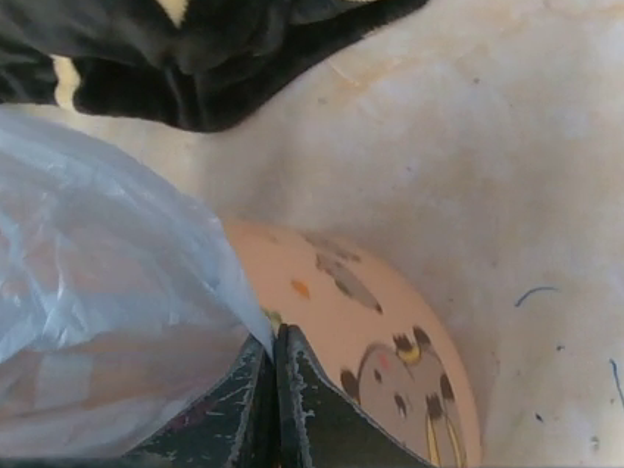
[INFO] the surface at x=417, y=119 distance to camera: 33.5 centimeters
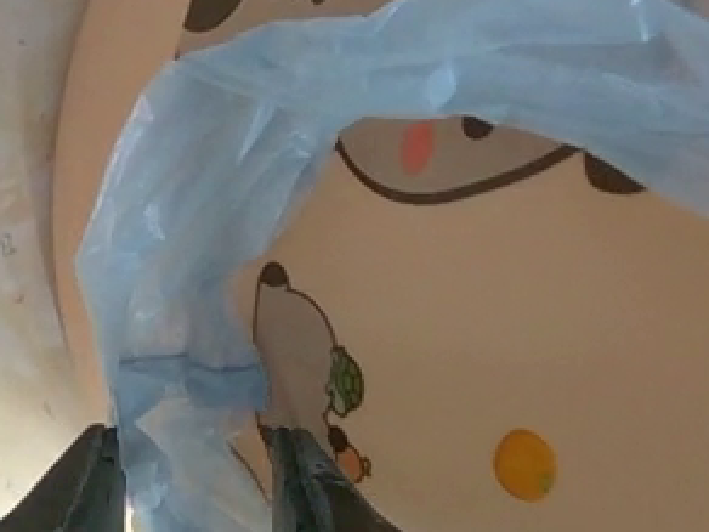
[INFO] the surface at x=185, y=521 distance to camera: 15.8 centimeters
